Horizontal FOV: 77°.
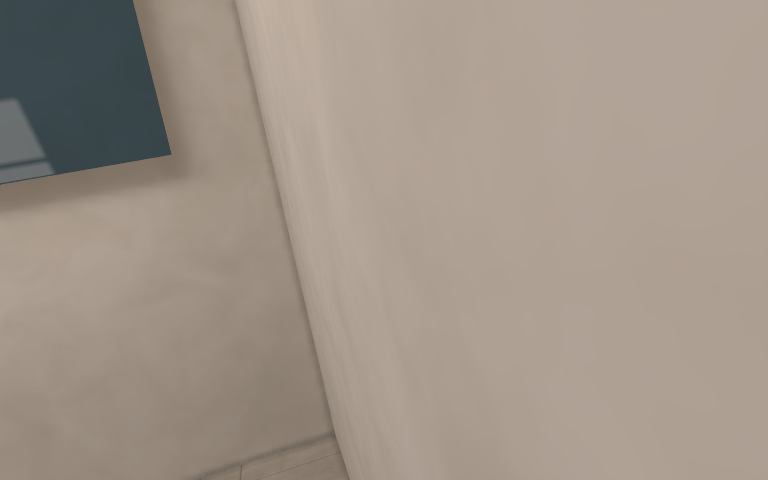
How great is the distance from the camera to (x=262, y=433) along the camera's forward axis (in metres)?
2.501

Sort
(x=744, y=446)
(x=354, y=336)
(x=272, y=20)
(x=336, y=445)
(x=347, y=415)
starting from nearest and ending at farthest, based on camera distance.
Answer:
(x=744, y=446) < (x=354, y=336) < (x=272, y=20) < (x=347, y=415) < (x=336, y=445)

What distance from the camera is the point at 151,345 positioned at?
2351 mm

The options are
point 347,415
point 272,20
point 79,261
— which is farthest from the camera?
point 79,261

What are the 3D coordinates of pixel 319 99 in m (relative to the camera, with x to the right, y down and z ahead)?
(-0.082, -0.179, 0.611)

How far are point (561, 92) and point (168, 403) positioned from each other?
2.642 meters

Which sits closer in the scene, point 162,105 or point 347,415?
point 347,415

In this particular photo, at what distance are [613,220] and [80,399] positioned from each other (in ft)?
8.971

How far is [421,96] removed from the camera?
0.891 feet

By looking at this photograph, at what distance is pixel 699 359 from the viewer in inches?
4.93

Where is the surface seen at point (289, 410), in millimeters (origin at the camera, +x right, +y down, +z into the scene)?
(-498, 899, 2530)

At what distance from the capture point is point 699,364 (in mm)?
126

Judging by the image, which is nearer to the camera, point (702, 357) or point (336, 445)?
point (702, 357)

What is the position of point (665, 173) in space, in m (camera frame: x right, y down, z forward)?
(0.072, -0.017, 0.122)

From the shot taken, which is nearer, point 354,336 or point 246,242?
point 354,336

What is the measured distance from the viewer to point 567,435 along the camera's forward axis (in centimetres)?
20.0

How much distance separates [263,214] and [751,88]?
2.454 meters

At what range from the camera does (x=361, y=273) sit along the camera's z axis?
603mm

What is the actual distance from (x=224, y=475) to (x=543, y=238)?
8.753ft

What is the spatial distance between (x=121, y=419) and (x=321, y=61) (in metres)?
2.416

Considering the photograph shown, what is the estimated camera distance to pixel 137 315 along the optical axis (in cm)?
233.0

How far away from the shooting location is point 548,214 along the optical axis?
0.177m

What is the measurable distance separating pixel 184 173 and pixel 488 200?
238.4cm
